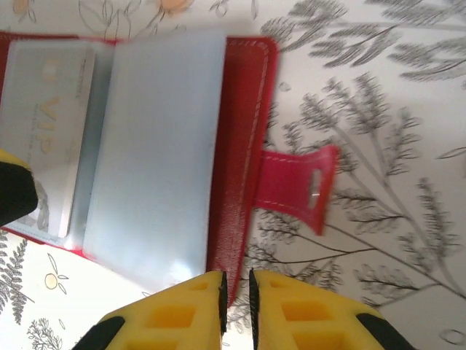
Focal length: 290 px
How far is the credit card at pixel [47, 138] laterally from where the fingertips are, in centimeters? 9.0 centimeters left
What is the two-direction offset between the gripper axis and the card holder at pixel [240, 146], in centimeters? 0.1 centimeters right, 3.6 centimeters up
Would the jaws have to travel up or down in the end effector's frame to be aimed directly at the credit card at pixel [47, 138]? up
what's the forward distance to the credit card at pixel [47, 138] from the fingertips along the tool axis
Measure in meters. approximately 0.060 meters
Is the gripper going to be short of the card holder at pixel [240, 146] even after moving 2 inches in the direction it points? nope
